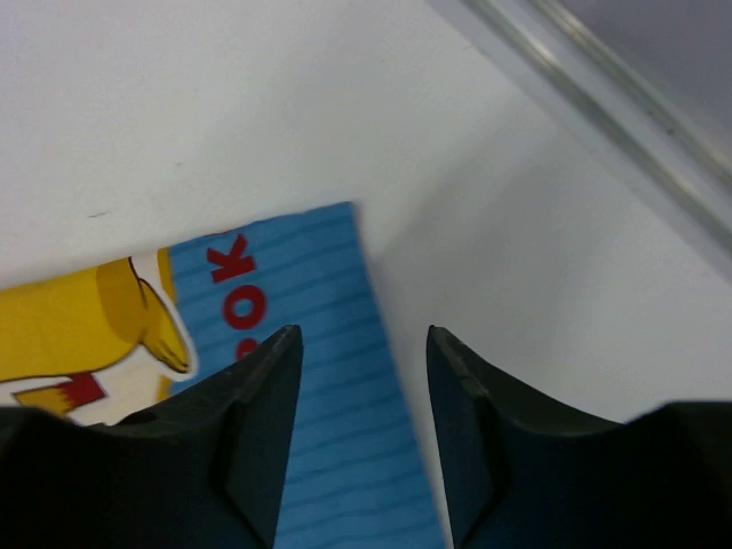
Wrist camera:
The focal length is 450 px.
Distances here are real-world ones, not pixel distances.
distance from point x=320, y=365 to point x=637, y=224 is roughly 0.160 m
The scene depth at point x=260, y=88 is 0.210 m.
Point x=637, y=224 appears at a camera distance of 0.205 m.
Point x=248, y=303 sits 0.210 m from the camera.
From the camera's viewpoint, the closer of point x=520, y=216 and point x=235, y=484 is point x=235, y=484.
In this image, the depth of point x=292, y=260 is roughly 0.209 m.
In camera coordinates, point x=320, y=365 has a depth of 0.208 m.
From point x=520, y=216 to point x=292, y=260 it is 0.107 m.
